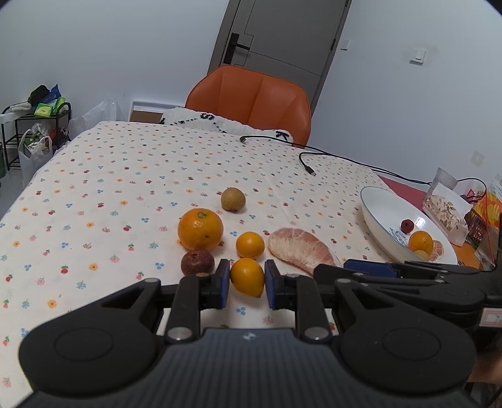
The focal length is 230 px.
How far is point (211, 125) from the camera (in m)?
0.754
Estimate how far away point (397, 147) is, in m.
1.000
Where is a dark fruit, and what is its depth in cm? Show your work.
Location: (199, 261)
Endpoints: (180, 263), (214, 260)
Size in the image = sqrt((214 - 180)**2 + (263 - 260)**2) = 34 px
True size ~ 2.6 cm
Distance from the camera = focal length * true size / size in the image = 230 * 2.6 / 34 = 17.6 cm
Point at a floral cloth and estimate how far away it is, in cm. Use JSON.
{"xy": [91, 227], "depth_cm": 18.0}
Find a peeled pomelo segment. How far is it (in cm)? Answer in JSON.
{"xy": [293, 245], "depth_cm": 22.1}
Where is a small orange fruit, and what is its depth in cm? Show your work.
Location: (250, 245)
Endpoints: (236, 243), (264, 247)
Size in the image = sqrt((264 - 236)**2 + (247 - 243)**2) = 28 px
True size ~ 2.5 cm
Distance from the camera = focal length * true size / size in the image = 230 * 2.5 / 28 = 20.5 cm
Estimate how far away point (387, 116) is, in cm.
105.0
